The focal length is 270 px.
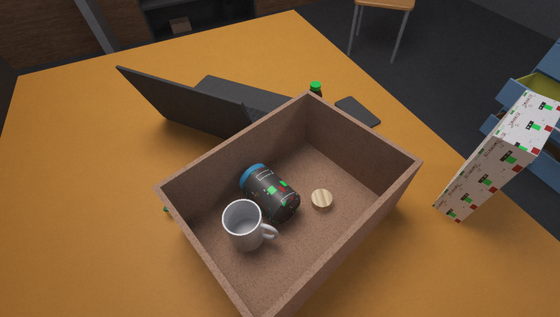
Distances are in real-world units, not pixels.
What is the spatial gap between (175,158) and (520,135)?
0.744 meters

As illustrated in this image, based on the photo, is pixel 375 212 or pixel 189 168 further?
pixel 189 168

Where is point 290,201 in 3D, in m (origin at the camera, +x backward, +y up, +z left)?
(-0.549, -0.090, -0.023)

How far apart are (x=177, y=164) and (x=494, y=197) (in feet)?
2.614

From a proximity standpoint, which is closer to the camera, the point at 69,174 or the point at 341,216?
the point at 341,216

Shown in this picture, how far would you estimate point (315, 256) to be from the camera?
55.5 centimetres

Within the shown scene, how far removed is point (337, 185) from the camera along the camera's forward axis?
65.9 cm

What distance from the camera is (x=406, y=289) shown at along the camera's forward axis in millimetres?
513

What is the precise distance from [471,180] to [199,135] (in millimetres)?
675

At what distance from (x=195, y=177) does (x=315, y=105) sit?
31.8 cm

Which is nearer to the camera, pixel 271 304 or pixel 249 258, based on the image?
pixel 271 304

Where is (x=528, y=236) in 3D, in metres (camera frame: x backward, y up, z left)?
(-0.567, -0.167, -0.532)

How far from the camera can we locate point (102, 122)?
838 mm

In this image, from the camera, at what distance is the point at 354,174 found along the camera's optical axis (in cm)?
66.3

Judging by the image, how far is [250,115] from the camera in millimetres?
816

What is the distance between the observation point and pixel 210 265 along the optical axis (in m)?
0.389

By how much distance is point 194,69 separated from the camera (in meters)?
1.003
